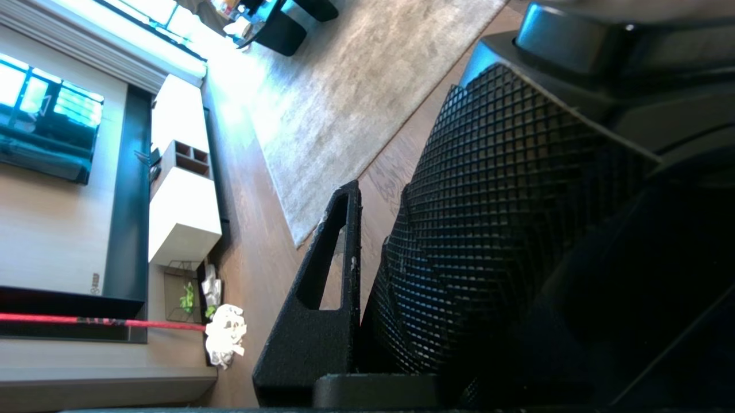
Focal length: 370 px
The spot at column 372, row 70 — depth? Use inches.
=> 80.2 inches
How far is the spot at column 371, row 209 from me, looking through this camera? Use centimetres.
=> 172.7 centimetres
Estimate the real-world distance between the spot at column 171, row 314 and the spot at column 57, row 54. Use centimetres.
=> 278.9 centimetres
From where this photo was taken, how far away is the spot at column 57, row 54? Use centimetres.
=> 333.1 centimetres
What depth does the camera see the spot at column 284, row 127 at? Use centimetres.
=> 254.2 centimetres
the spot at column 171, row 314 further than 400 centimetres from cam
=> No
